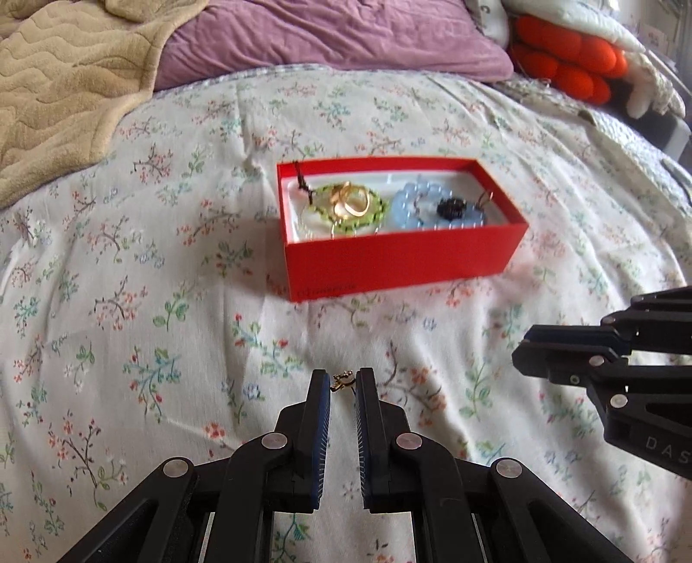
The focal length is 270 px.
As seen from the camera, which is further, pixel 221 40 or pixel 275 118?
pixel 221 40

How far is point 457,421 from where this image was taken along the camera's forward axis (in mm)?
174

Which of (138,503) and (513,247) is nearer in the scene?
(138,503)

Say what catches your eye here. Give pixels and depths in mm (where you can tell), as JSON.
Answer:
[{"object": "blue bead bracelet", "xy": [425, 211]}, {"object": "red box", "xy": [402, 259], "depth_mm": 212}, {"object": "beige blanket", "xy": [65, 87]}, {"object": "purple pillow", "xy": [324, 39], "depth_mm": 480}, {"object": "small gold earring", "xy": [341, 382]}]

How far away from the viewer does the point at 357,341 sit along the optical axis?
0.667 ft

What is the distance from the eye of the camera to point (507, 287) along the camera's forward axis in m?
0.242

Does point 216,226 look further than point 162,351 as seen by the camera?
Yes

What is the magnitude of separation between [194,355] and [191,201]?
0.164 metres

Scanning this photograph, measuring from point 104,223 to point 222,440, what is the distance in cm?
26.1

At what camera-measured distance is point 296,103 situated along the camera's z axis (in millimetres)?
351

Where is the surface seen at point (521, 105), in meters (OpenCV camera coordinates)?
(0.360, -0.382, 0.501)

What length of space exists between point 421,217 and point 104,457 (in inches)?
11.08

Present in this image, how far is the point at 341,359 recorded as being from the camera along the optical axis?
19.5cm

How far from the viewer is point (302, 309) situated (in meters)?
0.221

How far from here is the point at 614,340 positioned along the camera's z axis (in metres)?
0.109

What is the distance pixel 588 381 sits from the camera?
0.103 m

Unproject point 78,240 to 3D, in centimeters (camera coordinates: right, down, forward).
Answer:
(-29.3, -5.5, 25.3)

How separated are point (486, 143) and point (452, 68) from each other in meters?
0.350
